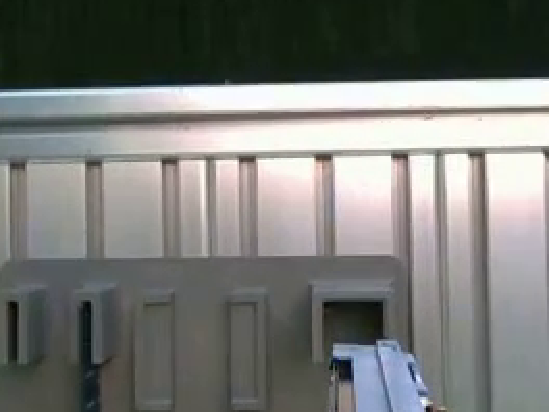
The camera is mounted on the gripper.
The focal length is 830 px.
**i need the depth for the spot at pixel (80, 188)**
about 433 millimeters

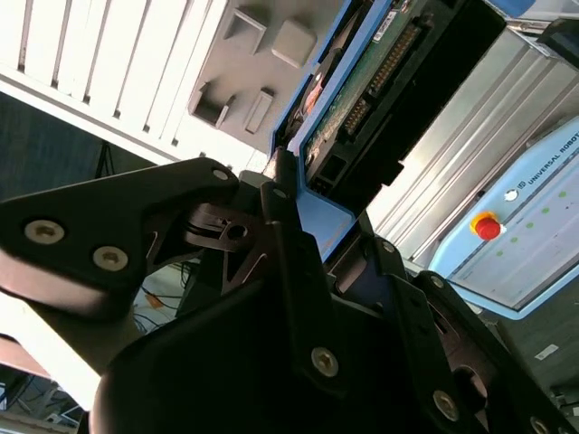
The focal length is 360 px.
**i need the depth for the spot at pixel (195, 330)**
about 69 millimeters

